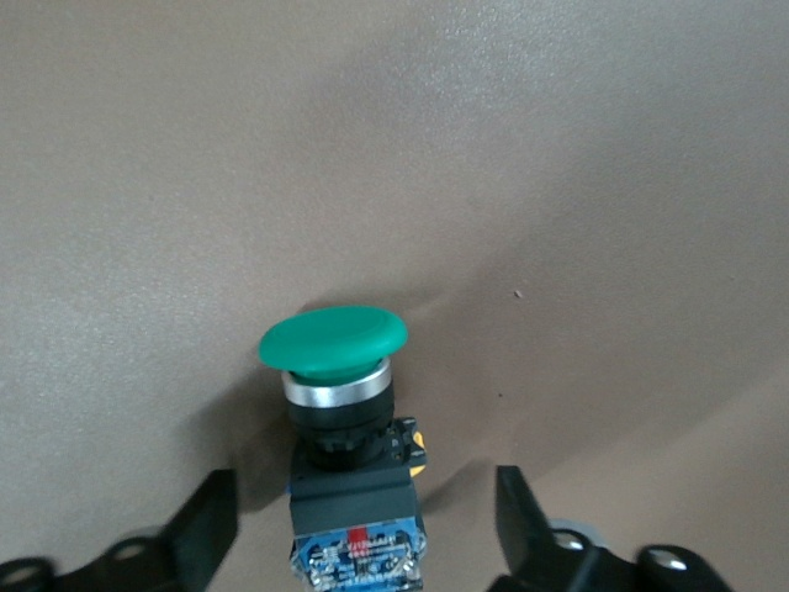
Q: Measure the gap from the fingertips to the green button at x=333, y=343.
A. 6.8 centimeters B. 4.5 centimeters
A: A
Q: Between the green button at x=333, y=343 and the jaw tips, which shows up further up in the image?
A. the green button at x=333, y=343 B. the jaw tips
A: A
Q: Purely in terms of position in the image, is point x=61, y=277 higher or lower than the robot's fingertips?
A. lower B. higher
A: B
